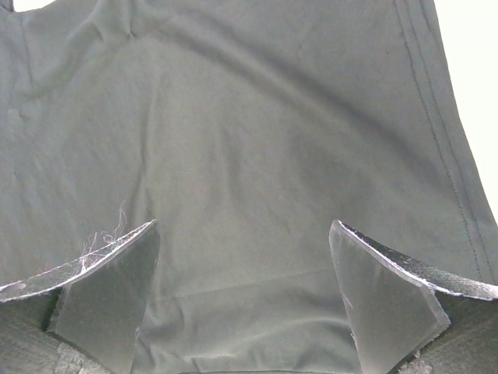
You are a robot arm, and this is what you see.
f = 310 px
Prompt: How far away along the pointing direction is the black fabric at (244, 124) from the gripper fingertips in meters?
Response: 0.132 m

